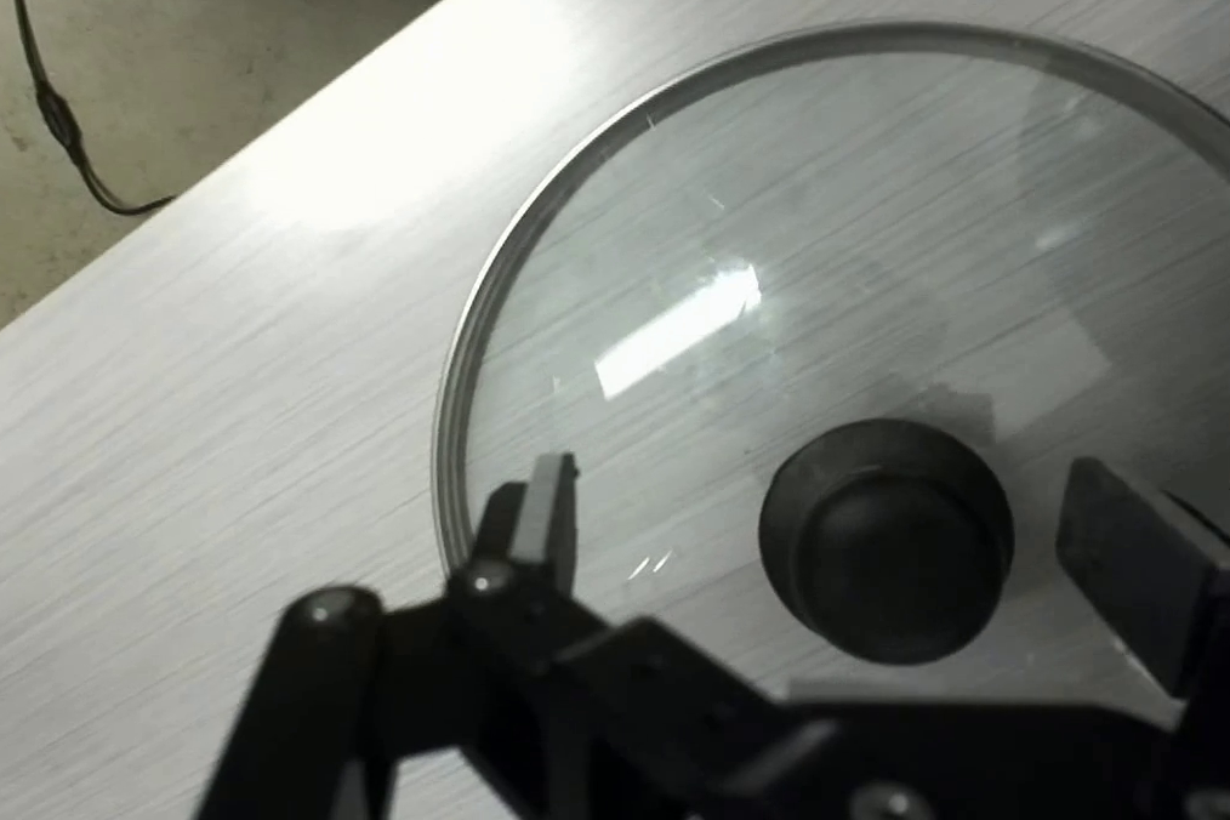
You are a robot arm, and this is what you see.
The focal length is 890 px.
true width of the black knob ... 6 centimetres
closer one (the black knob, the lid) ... the black knob
